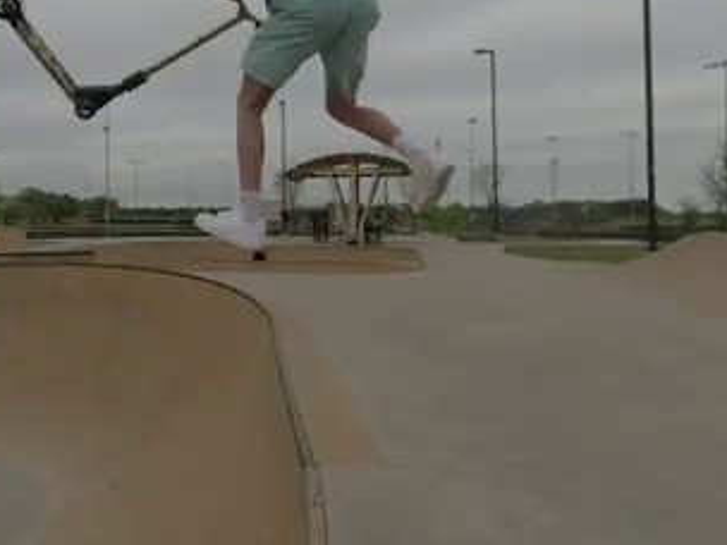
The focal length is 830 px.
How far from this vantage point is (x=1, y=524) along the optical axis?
19.1 ft

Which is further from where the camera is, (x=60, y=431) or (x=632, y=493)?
(x=60, y=431)

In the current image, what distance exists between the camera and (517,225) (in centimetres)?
6085

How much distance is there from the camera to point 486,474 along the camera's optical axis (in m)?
3.07

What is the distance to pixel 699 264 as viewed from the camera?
1318 centimetres

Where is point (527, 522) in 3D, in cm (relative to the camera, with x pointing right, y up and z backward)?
(48, -75, -268)

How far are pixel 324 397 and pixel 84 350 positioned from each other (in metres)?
5.05

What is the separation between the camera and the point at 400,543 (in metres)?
2.42

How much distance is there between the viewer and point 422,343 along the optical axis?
6046mm

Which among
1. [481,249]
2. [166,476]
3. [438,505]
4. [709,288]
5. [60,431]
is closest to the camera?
[438,505]

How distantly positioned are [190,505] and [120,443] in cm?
268

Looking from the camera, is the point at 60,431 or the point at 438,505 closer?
the point at 438,505

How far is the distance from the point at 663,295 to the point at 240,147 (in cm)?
846

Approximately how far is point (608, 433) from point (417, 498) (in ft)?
4.40

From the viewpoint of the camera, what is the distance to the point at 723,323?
8.10 meters

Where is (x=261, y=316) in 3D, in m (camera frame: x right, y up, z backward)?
(-0.80, -0.34, -6.41)

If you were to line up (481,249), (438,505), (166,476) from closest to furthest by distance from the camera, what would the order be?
(438,505)
(166,476)
(481,249)

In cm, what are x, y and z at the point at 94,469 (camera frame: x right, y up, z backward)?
(-213, -156, -645)

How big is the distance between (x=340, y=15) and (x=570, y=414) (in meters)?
2.16

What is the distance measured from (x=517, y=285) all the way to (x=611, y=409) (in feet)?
23.1

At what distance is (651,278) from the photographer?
1320cm

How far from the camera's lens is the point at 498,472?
312cm

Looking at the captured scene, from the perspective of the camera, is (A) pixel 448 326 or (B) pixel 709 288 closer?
(A) pixel 448 326
